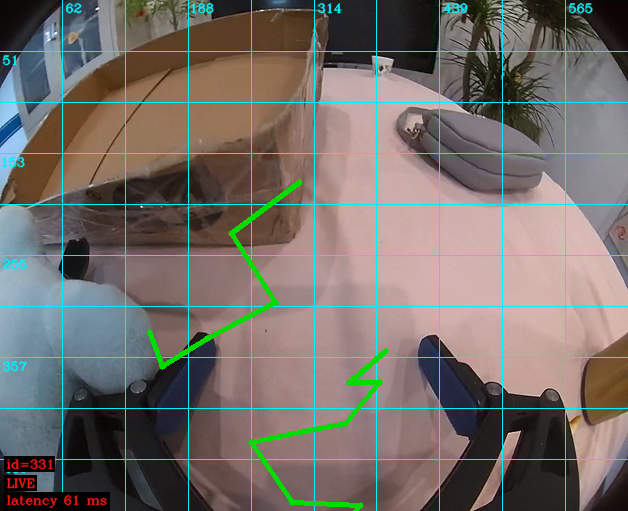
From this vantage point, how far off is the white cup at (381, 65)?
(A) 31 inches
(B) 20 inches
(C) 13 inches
B
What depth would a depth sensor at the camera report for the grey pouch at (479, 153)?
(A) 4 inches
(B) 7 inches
B
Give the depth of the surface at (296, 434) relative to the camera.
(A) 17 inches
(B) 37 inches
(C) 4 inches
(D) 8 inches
C
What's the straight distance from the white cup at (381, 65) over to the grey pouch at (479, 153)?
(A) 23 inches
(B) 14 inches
A
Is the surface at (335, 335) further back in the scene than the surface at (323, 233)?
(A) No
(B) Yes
A
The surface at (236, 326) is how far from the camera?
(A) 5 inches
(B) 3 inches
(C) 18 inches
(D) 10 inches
A
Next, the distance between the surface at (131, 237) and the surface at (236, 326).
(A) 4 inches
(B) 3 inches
A
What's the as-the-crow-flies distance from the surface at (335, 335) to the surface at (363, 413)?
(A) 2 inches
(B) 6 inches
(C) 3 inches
A
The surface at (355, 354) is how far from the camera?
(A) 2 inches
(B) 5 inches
B
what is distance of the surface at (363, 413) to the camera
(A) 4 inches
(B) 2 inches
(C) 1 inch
A
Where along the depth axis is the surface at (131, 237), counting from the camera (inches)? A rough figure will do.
5 inches
